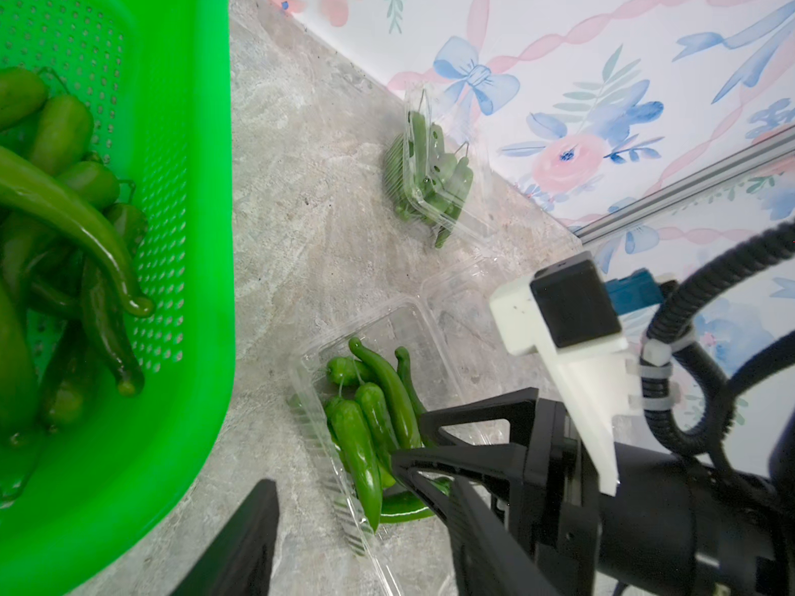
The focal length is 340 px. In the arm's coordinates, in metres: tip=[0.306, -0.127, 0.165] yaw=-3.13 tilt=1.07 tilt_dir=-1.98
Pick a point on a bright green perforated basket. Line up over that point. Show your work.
Bright green perforated basket: pixel (136, 48)
Spot straight below the gripper: (216, 483)
Offset right in the picture ≈ -0.111 m
Offset up in the picture ≈ 0.273 m
Picture right, in the arm's axes = (cos(yaw), sin(yaw)) = (cos(-3.13), sin(-3.13)) = (-1.000, -0.012)
Picture up, in the arm's axes = (-sin(yaw), cos(yaw)) = (0.012, -1.000)
Move = offset right * picture right + offset up * picture up = -0.111 * (-1.000, -0.012) + 0.273 * (0.012, -1.000) = (0.114, -0.272) m
New position = tip + move = (0.306, -0.127) + (0.114, -0.272) = (0.420, -0.399) m
Length of the move = sqrt(0.114^2 + (-0.272)^2) = 0.295 m
Lined up before the move (within 0.02 m)? 0.295 >= 0.02, so no
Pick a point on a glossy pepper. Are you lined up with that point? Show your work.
Glossy pepper: pixel (103, 320)
Spot straight below the gripper: (216, 483)
Offset right in the picture ≈ -0.075 m
Offset up in the picture ≈ 0.065 m
Picture right, in the arm's axes = (cos(yaw), sin(yaw)) = (cos(-3.13), sin(-3.13)) = (-1.000, -0.012)
Picture up, in the arm's axes = (-sin(yaw), cos(yaw)) = (0.012, -1.000)
Move = offset right * picture right + offset up * picture up = -0.075 * (-1.000, -0.012) + 0.065 * (0.012, -1.000) = (0.076, -0.064) m
New position = tip + move = (0.306, -0.127) + (0.076, -0.064) = (0.382, -0.191) m
Length of the move = sqrt(0.076^2 + (-0.064)^2) = 0.099 m
Lined up (within 0.02 m)? 0.099 >= 0.02, so no
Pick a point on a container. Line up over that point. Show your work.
Container: pixel (440, 322)
Spot straight below the gripper: (216, 483)
Offset right in the picture ≈ 0.210 m
Offset up in the picture ≈ 0.145 m
Picture right, in the arm's axes = (cos(yaw), sin(yaw)) = (cos(-3.13), sin(-3.13)) = (-1.000, -0.012)
Picture up, in the arm's axes = (-sin(yaw), cos(yaw)) = (0.012, -1.000)
Move = offset right * picture right + offset up * picture up = 0.210 * (-1.000, -0.012) + 0.145 * (0.012, -1.000) = (-0.208, -0.148) m
New position = tip + move = (0.306, -0.127) + (-0.208, -0.148) = (0.098, -0.275) m
Length of the move = sqrt((-0.208)^2 + (-0.148)^2) = 0.255 m
Lined up before the move (within 0.02 m)? 0.255 >= 0.02, so no
